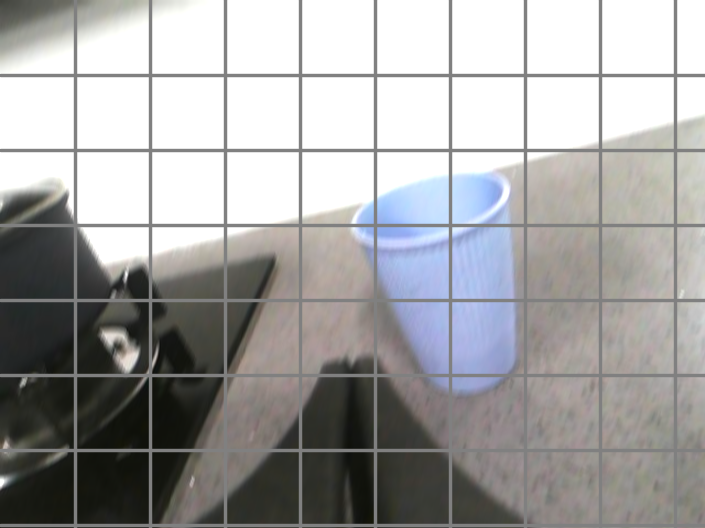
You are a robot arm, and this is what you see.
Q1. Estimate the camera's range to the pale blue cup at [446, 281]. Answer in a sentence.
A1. The range from the camera to the pale blue cup at [446, 281] is 25.2 cm.

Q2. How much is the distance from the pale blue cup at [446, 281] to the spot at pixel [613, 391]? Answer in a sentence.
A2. Going straight from the pale blue cup at [446, 281] to the spot at pixel [613, 391] covers 10.5 cm.

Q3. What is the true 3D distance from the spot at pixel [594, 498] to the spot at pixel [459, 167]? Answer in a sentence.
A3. The real-world distance between the spot at pixel [594, 498] and the spot at pixel [459, 167] is approximately 40.9 cm.

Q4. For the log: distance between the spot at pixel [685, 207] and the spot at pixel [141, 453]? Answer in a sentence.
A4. The estimated distance from the spot at pixel [141, 453] to the spot at pixel [685, 207] is 40.8 cm.

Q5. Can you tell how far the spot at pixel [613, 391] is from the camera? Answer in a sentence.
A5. Seen from the camera, the spot at pixel [613, 391] lies at a depth of 27.3 cm.

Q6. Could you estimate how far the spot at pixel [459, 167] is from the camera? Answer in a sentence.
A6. The camera depth at the spot at pixel [459, 167] is 58.7 cm.

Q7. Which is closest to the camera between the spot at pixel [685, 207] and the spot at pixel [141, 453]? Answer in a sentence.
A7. The spot at pixel [685, 207] and the spot at pixel [141, 453] differ in depth, and the closer of them is the spot at pixel [141, 453].

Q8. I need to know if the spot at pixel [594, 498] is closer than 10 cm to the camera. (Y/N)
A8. N

